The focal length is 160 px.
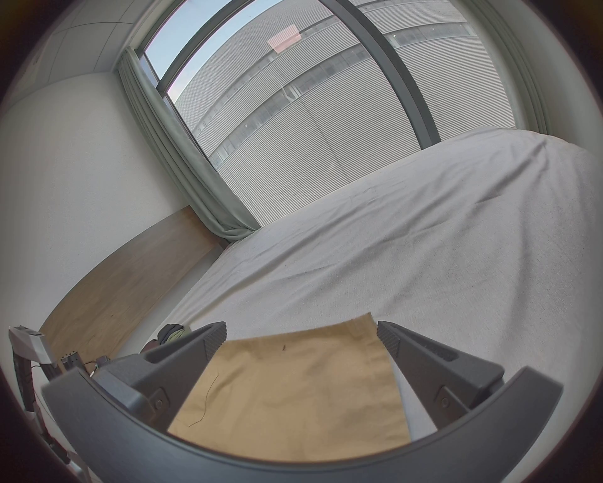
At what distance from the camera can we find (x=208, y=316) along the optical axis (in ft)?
1.490

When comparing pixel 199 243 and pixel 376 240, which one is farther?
pixel 199 243

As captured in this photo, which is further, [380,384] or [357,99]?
[357,99]

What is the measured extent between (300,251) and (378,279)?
269 millimetres

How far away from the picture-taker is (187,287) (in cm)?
93.6

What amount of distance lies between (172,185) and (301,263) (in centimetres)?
134.2

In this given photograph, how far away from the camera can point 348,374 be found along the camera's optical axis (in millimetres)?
136

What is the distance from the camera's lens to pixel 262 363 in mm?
203

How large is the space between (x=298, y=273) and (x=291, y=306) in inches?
3.93

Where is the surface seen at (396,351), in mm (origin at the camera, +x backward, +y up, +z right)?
(-69, -58, 51)

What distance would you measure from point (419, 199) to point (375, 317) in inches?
12.52

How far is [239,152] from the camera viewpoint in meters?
1.021

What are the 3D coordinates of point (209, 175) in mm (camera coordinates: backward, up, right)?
(-1027, 472, -653)

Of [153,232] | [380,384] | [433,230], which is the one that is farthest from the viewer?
[153,232]

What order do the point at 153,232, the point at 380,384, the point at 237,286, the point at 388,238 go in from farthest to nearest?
the point at 153,232
the point at 237,286
the point at 388,238
the point at 380,384

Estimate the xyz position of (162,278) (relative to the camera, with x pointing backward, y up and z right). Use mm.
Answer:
(-799, -221, -849)

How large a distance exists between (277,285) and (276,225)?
0.646m

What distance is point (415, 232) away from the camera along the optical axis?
0.266 meters

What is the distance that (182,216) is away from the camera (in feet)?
3.433

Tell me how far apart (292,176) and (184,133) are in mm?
897

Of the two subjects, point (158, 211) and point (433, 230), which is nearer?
point (433, 230)

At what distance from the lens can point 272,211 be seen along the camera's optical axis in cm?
119.9

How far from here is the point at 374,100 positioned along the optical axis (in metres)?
0.709
